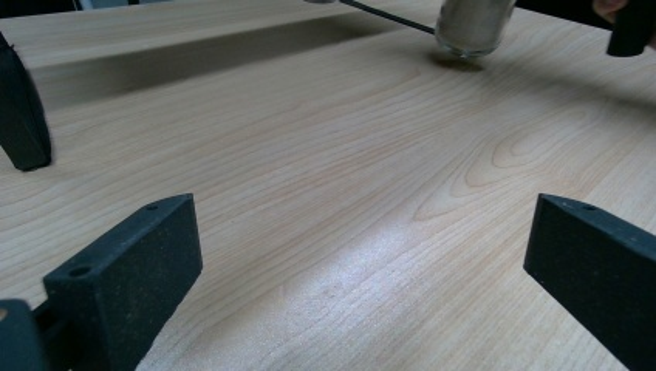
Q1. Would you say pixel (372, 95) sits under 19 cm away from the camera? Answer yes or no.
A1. No.

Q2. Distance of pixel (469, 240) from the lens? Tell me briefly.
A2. 20.4 cm.

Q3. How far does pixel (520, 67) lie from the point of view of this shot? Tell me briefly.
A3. Maybe 43.8 cm.

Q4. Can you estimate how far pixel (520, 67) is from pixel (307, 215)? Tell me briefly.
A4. I get 39.2 cm.

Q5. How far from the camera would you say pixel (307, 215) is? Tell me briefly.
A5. About 21.1 cm from the camera.

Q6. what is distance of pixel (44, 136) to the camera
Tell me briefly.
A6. 24.0 cm or so.

